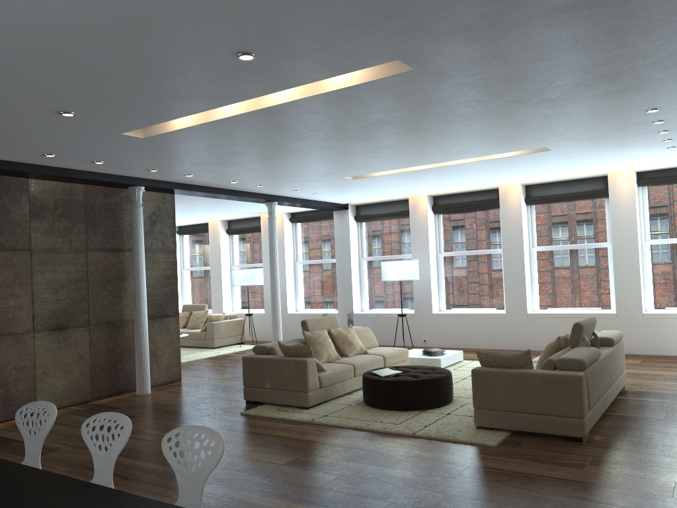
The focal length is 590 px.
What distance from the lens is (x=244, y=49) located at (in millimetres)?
3677

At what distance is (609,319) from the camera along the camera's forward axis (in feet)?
32.0

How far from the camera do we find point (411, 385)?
251 inches

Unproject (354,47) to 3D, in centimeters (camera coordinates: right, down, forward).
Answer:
(10, -131, 373)

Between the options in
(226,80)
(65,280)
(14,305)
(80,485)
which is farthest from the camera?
(65,280)

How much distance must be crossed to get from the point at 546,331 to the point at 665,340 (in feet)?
6.01

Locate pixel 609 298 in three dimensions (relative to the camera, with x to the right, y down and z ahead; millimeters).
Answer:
(4646, 764, 10037)

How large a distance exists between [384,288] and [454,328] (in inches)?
74.3

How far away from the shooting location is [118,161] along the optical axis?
695 cm

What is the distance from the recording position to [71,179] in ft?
24.3

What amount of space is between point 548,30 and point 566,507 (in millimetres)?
3009

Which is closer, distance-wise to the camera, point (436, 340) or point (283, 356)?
point (283, 356)

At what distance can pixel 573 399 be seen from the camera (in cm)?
509

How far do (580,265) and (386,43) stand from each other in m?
7.85

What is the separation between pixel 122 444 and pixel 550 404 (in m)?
3.68

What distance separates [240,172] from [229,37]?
15.3ft

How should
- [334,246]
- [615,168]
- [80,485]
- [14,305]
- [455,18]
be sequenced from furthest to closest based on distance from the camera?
[334,246] → [615,168] → [14,305] → [455,18] → [80,485]

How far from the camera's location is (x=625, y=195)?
9601 millimetres

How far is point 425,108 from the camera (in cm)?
523

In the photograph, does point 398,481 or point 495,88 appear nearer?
point 398,481

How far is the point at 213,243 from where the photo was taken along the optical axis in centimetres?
1479

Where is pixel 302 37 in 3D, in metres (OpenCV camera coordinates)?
(-0.22, -1.30, 3.53)
